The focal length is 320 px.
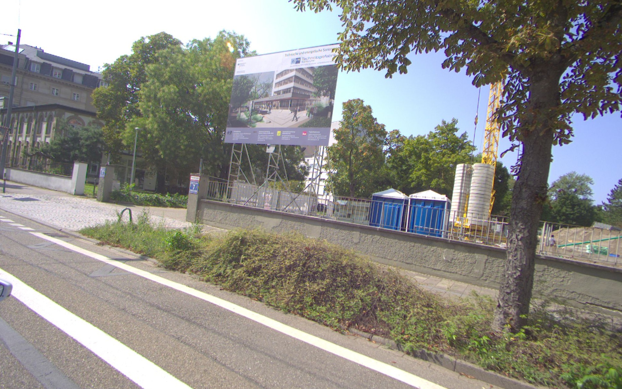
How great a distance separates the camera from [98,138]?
30.5 meters

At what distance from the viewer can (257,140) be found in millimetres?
12641

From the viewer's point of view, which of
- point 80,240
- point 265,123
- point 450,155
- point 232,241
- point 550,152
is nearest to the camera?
point 550,152

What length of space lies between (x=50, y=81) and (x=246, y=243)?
68.5m

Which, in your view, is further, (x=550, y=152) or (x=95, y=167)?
(x=95, y=167)

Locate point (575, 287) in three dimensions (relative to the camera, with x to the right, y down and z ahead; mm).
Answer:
(5718, 1752, 6954)

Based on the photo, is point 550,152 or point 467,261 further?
point 467,261

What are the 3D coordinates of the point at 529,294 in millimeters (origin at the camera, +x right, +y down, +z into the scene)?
(2774, 1124, 4090)

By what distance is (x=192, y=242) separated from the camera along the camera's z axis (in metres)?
6.74

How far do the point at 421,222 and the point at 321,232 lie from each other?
3.06 m

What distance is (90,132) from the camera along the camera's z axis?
3095 centimetres

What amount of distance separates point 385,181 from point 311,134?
3126 cm

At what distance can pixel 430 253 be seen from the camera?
335 inches

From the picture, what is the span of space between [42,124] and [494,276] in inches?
1854

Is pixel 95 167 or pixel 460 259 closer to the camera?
pixel 460 259

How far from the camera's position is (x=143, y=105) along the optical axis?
82.0 ft

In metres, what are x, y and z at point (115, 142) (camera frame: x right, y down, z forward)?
(-19.15, -5.73, 31.11)

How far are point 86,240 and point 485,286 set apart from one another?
9972 millimetres

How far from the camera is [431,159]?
1289 inches

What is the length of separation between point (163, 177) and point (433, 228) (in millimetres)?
31088

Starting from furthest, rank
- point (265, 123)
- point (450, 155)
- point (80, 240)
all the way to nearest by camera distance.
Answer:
point (450, 155)
point (265, 123)
point (80, 240)

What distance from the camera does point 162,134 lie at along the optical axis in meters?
23.2

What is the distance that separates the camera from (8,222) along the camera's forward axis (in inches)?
342
